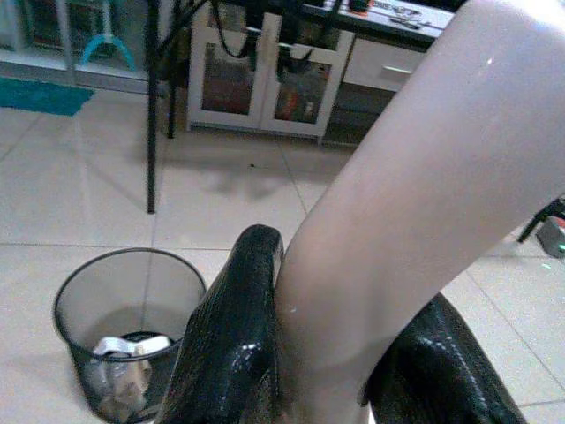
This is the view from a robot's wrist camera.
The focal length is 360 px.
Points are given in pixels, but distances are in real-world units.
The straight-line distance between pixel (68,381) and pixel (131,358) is 9 inches.
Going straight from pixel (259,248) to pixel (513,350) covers 44 inches.
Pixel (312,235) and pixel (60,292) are 25 inches apart.
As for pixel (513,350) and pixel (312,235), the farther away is pixel (513,350).
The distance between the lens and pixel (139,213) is 42 inches.
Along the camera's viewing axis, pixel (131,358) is 22 inches out.
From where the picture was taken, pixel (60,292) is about 22 inches away.
